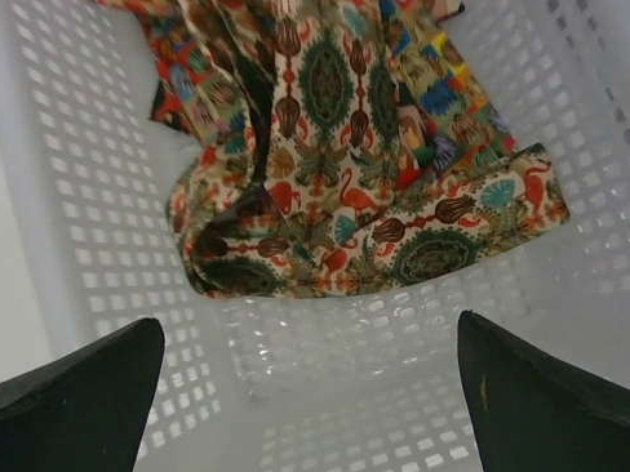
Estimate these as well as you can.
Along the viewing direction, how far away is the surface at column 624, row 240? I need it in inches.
9.6 in

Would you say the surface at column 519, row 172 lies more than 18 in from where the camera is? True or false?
False

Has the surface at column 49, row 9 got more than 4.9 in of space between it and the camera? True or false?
True

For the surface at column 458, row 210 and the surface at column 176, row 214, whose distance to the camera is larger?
The surface at column 176, row 214

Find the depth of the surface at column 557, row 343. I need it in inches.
10.4 in

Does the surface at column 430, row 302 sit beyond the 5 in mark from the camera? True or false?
True

